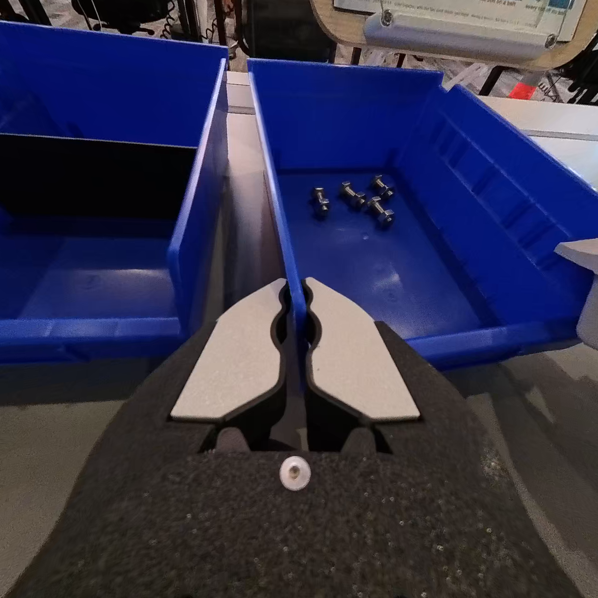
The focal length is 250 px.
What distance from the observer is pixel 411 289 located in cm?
23.5

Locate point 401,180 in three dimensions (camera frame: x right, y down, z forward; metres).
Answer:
(0.134, -0.155, 0.328)

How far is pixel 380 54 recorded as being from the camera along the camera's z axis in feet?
5.925

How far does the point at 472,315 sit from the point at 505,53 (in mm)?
307

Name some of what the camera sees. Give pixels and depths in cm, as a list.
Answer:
- blue bin (469, 155): 24.3 cm

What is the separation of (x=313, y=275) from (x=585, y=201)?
0.195m

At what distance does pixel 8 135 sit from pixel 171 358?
235mm

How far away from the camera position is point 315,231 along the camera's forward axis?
0.265 meters

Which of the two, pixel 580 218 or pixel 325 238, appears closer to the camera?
pixel 580 218

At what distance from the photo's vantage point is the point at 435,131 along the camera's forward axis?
27.8 cm

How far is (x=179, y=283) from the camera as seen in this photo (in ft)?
0.377

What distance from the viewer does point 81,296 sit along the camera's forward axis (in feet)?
0.651

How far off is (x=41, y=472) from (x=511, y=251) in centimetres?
35.6

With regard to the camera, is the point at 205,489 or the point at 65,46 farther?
the point at 65,46

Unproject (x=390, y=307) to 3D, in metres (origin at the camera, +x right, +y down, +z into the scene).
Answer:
(0.081, 0.008, 0.222)

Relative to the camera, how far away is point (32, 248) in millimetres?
218

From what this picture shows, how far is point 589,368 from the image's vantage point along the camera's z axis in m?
0.208

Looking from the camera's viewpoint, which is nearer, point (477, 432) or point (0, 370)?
point (477, 432)
